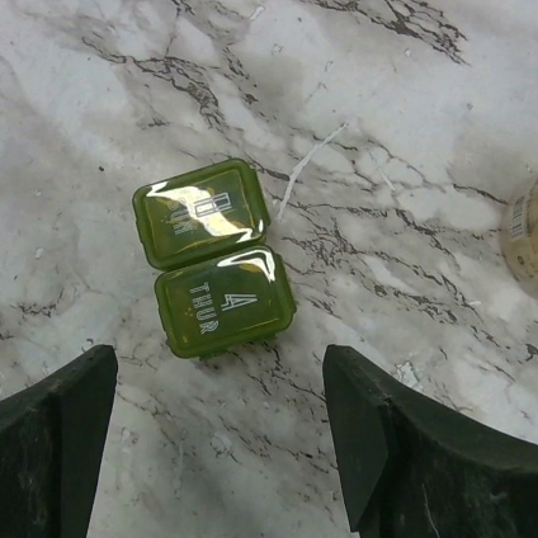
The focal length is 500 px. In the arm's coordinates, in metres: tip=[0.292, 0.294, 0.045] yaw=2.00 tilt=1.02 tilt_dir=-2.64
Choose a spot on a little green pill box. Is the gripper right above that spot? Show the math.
Little green pill box: pixel (216, 264)
Going straight down, the gripper lands at: (222, 354)
Error right in the picture ≈ -0.001 m
Error up in the picture ≈ 0.028 m
Picture right, in the arm's axes = (cos(yaw), sin(yaw)) = (cos(2.00), sin(2.00)) = (-0.416, 0.909)
Picture up, in the arm's axes = (-sin(yaw), cos(yaw)) = (-0.909, -0.416)
Move = error right × picture right + error up × picture up = -0.001 × (-0.416, 0.909) + 0.028 × (-0.909, -0.416) = (-0.025, -0.013) m
Goal = tip + move = (0.292, 0.294) + (-0.025, -0.013) = (0.267, 0.281) m
Distance to move = √((-0.025)² + (-0.013)²) = 0.028 m
Lined up (within 0.02 m)? 0.028 ≥ 0.02, so no
